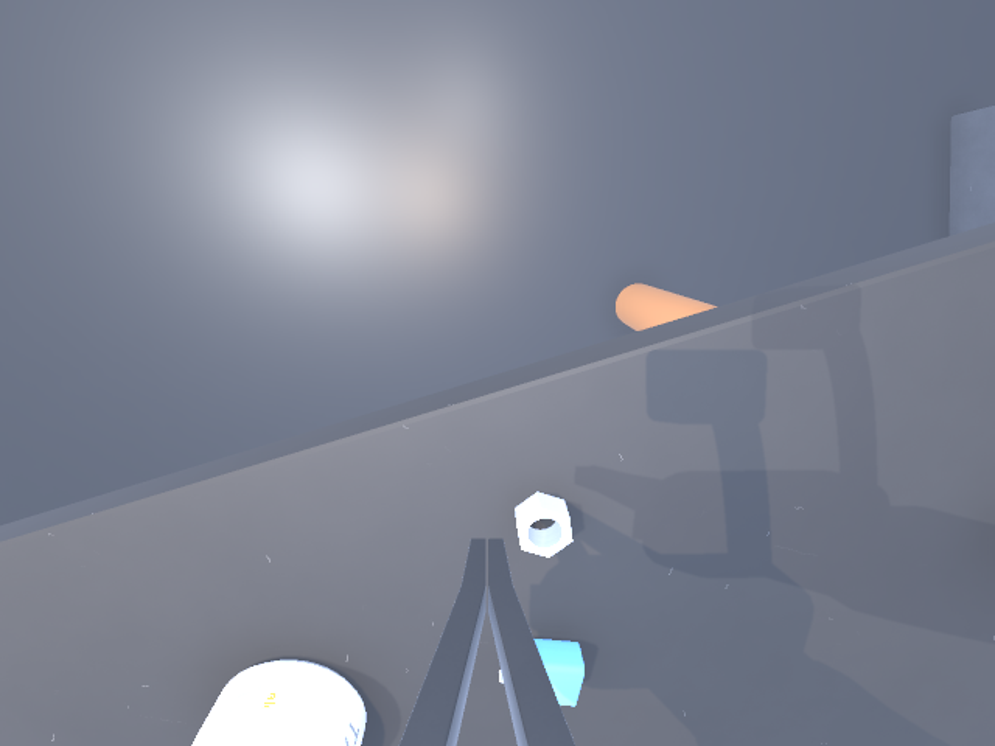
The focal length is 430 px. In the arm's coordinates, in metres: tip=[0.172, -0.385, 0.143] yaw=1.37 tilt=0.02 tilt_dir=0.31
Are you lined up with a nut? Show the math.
Nut: pixel (544, 536)
Spot straight below the gripper: (485, 444)
Gap right in the image ≈ 0.030 m
Gap up in the image ≈ -0.049 m
Image right, in the arm's axes = (cos(yaw), sin(yaw)) = (cos(1.37), sin(1.37)) = (0.199, 0.980)
Image up, in the arm's axes = (-sin(yaw), cos(yaw)) = (-0.980, 0.199)
Move = gap right × image right + gap up × image up = 0.030 × (0.199, 0.980) + (-0.049) × (-0.980, 0.199) = (0.054, 0.020) m
Target = tip + move = (0.172, -0.385) + (0.054, 0.020) = (0.226, -0.365) m
Distance to move = √(0.054² + 0.020²) = 0.058 m
Lined up (within 0.02 m)? 0.058 ≥ 0.02, so no
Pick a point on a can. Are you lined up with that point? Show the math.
Can: pixel (285, 709)
Spot straight below the gripper: (485, 444)
Gap right in the image ≈ -0.102 m
Gap up in the image ≈ -0.133 m
Image right, in the arm's axes = (cos(yaw), sin(yaw)) = (cos(1.37), sin(1.37)) = (0.199, 0.980)
Image up, in the arm's axes = (-sin(yaw), cos(yaw)) = (-0.980, 0.199)
Move = gap right × image right + gap up × image up = -0.102 × (0.199, 0.980) + (-0.133) × (-0.980, 0.199) = (0.110, -0.126) m
Target = tip + move = (0.172, -0.385) + (0.110, -0.126) = (0.282, -0.511) m
Distance to move = √(0.110² + (-0.126)²) = 0.167 m
Lined up (within 0.02 m)? 0.167 ≥ 0.02, so no
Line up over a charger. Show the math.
Charger: pixel (562, 669)
Spot straight below the gripper: (485, 444)
Gap right in the image ≈ 0.040 m
Gap up in the image ≈ -0.123 m
Image right, in the arm's axes = (cos(yaw), sin(yaw)) = (cos(1.37), sin(1.37)) = (0.199, 0.980)
Image up, in the arm's axes = (-sin(yaw), cos(yaw)) = (-0.980, 0.199)
Move = gap right × image right + gap up × image up = 0.040 × (0.199, 0.980) + (-0.123) × (-0.980, 0.199) = (0.129, 0.015) m
Target = tip + move = (0.172, -0.385) + (0.129, 0.015) = (0.301, -0.370) m
Distance to move = √(0.129² + 0.015²) = 0.130 m
Lined up already (within 0.02 m)? 0.130 ≥ 0.02, so no
